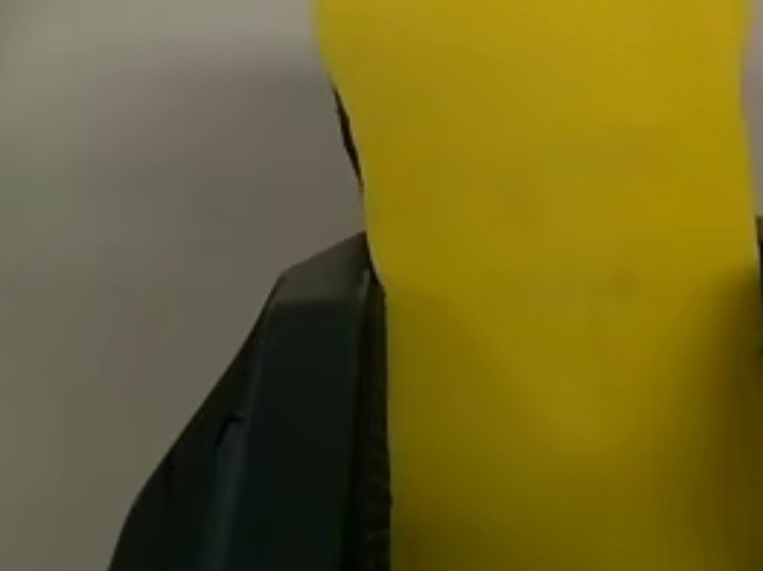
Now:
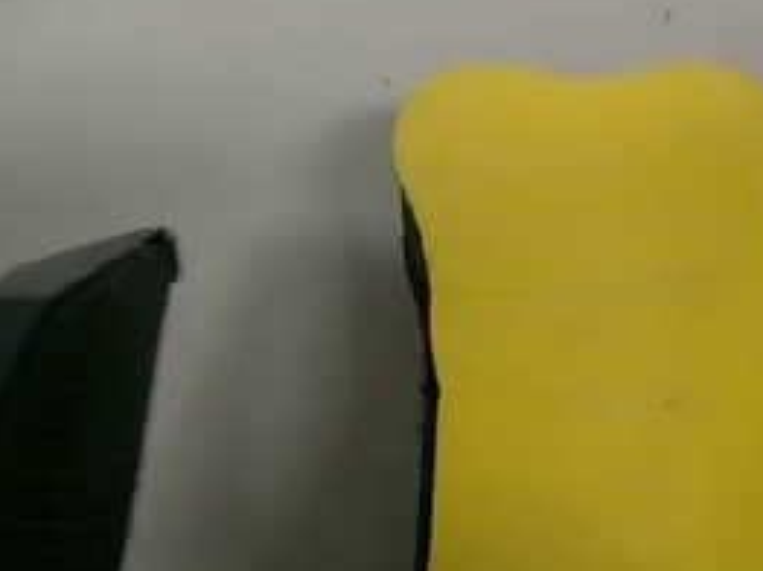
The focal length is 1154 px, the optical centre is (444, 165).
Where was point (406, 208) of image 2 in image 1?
moved
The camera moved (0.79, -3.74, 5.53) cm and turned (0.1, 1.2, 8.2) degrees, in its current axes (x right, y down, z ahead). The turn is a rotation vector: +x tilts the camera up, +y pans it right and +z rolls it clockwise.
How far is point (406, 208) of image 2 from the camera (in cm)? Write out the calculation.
Same point in image 1: it moved, so can't triangulate
Depth by eye ~ 11.0 cm
